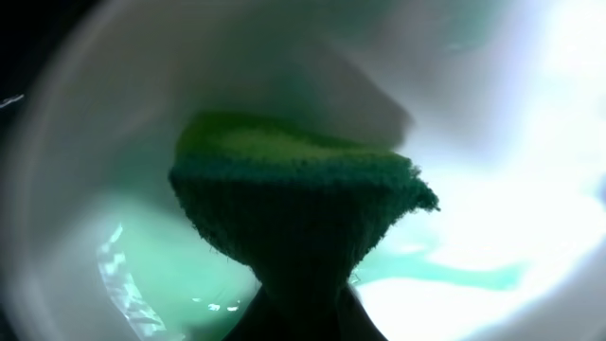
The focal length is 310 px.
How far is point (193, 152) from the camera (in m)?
0.07
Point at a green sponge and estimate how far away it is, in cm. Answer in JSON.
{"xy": [294, 195], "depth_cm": 7.2}
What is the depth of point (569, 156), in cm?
9.3
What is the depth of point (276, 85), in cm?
7.3
